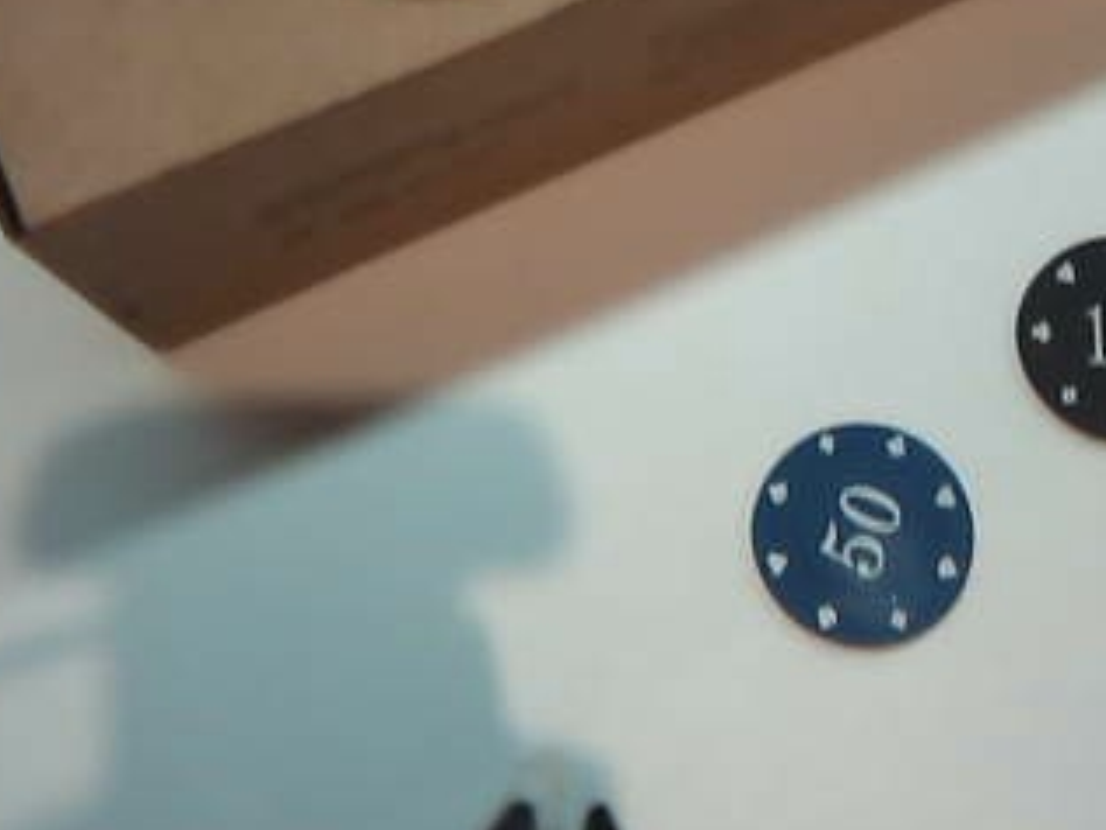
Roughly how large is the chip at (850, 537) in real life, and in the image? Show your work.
True span ≈ 3.9 cm
Edges: (750, 537), (974, 537)
Apparent span = 974 - 750 = 224 px
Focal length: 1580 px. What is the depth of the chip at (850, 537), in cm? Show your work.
Distance from the camera = focal length * true span / apparent span = 1580 * 3.9 / 224 = 27.5 cm
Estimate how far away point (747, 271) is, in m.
0.291
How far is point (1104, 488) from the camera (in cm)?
28.3
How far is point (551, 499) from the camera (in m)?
0.277
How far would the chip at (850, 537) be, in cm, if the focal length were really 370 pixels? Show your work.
Distance from the camera = focal length * true span / apparent span = 370 * 3.9 / 224 = 6.4 cm
